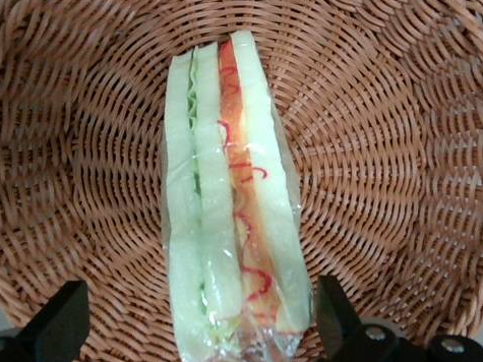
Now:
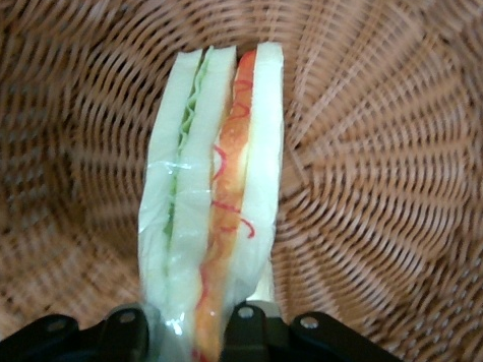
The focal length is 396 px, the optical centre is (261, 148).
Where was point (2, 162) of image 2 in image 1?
[12, 169]
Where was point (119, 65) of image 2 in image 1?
[113, 83]
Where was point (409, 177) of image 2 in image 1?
[368, 177]
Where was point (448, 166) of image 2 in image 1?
[403, 167]
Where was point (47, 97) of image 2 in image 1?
[51, 111]
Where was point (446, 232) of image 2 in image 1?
[405, 225]
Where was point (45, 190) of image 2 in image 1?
[49, 194]
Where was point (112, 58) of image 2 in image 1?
[107, 77]
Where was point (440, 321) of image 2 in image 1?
[400, 304]
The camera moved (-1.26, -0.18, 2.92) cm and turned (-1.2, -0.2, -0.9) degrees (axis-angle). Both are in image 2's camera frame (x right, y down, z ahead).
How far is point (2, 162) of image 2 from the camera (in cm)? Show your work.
In image 1: (12, 169)
Lens distortion: small
Corrected for the turn = (12, 169) rotated by (1.2, 0.2, 0.9) degrees = (14, 157)
Shift in x = 14 − 2 = 12 px
Pixels from centre = 14 − 261 = -247 px
Depth = (focal length × move right − pixels from centre × move ahead) / shift = (396 × (-1.26) − (-247) × 2.92) / 12 = (-498.96 − (-721.24)) / 12 = 222.28 / 12 = 18.5 cm
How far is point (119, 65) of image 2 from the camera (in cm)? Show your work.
In image 1: (113, 83)
Lens distortion: small
Corrected for the turn = (113, 83) rotated by (1.2, 0.2, 0.9) degrees = (115, 72)
Shift in y = 72 − 65 = 7 px, too small to triangulate
Depth ≈ 20.1 cm
